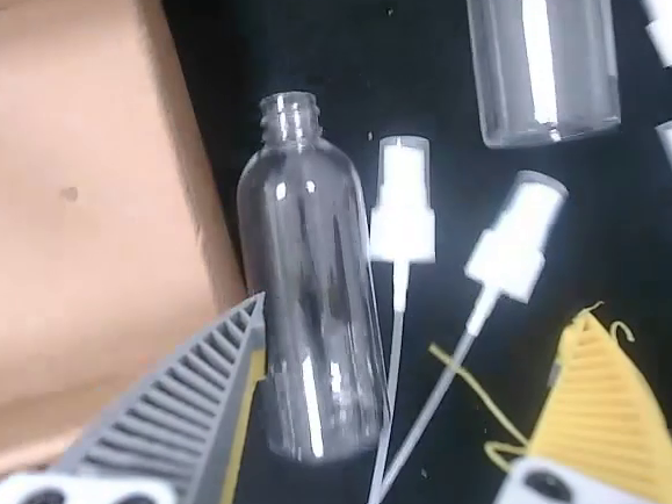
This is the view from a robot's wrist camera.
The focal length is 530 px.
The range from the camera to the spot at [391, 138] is 20 cm.
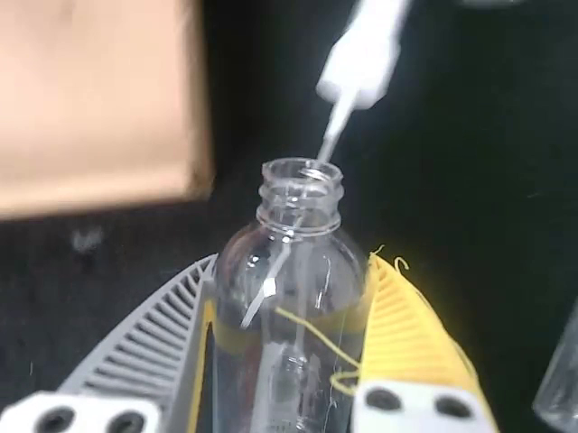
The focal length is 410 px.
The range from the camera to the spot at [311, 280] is 10 cm.
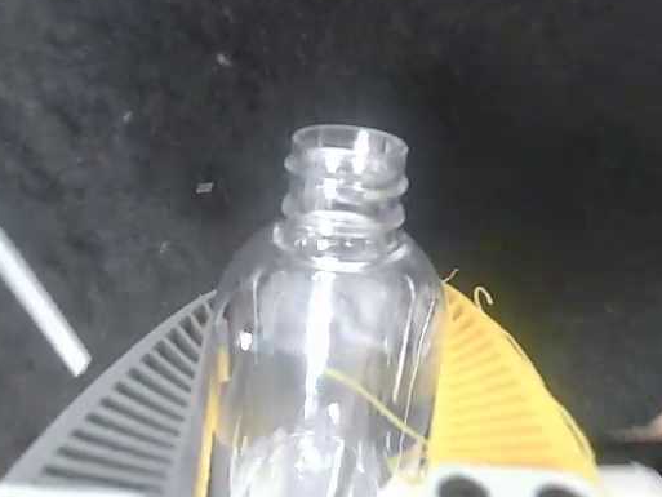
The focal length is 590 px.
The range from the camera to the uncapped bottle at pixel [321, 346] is 10 cm.
